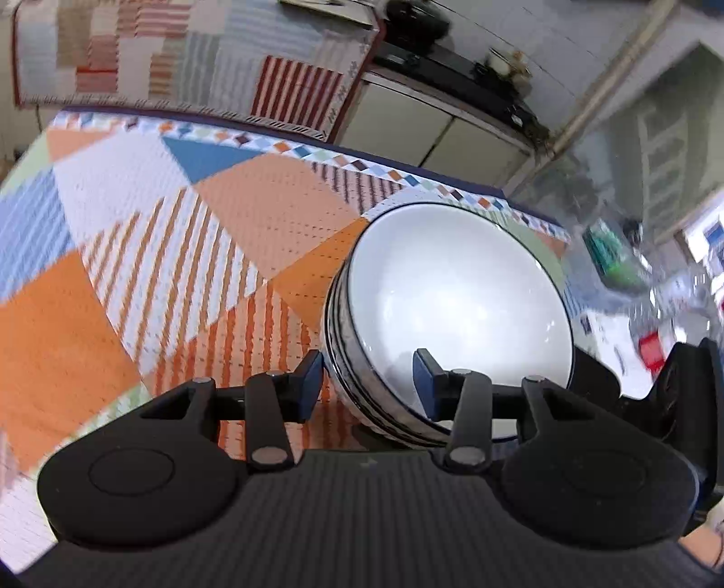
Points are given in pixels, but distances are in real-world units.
<question>Let me check the distance from the point at (258, 292) to the point at (249, 248). Roughly is fine. Say it as you would aloud.</question>
<answer>Four centimetres</answer>
<question>Let me check the distance from the point at (176, 322) to the point at (575, 420). Roughly is fine. Say it as you would aloud.</question>
<answer>Twenty-three centimetres</answer>
<question>Let me check the distance from the point at (271, 105) to the point at (171, 307). Roughly is fine. Say it as you would aloud.</question>
<answer>Ninety-six centimetres</answer>
